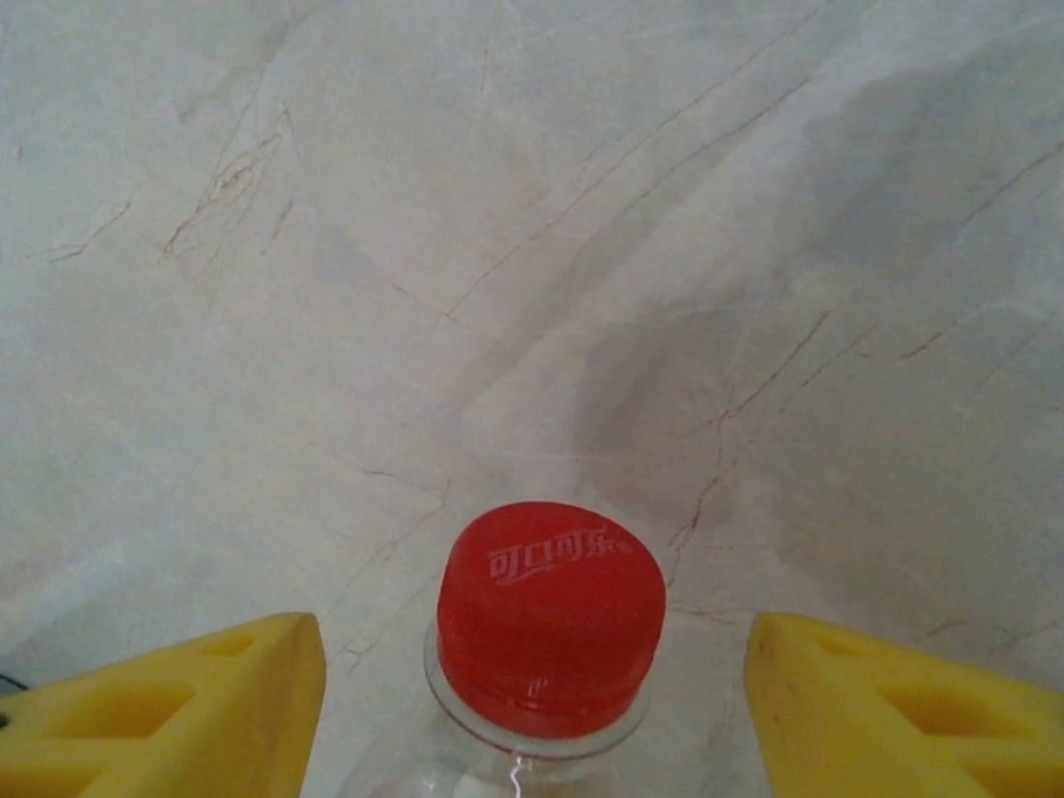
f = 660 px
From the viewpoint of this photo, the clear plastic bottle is 7.7 centimetres away.
